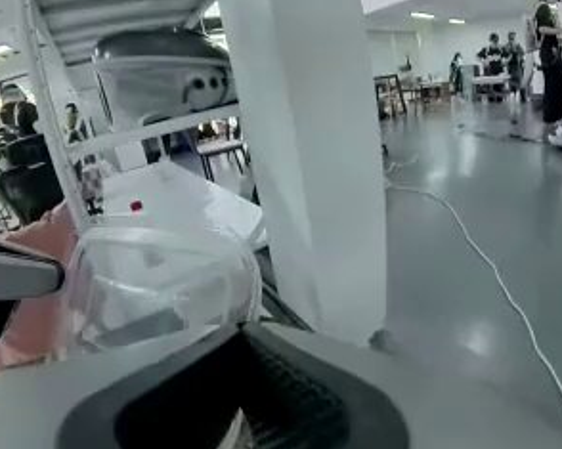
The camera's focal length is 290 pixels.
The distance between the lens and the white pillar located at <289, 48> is 47.2 cm.
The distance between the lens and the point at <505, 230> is 124.4 cm.
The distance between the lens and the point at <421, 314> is 94.1 cm.
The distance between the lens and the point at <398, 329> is 90.5 cm.
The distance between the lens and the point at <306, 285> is 71.0 cm.
